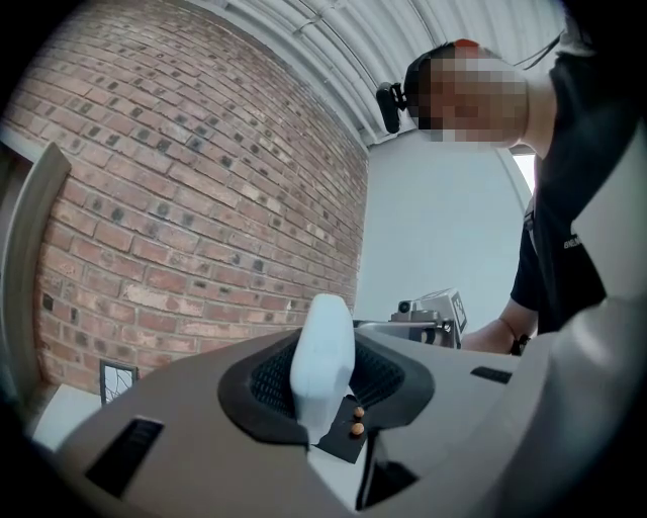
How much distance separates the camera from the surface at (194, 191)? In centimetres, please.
35.2 cm
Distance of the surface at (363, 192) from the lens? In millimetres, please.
1137 mm
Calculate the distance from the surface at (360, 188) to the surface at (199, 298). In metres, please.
1.172 m
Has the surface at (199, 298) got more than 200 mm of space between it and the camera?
yes
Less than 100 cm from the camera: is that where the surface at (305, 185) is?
yes
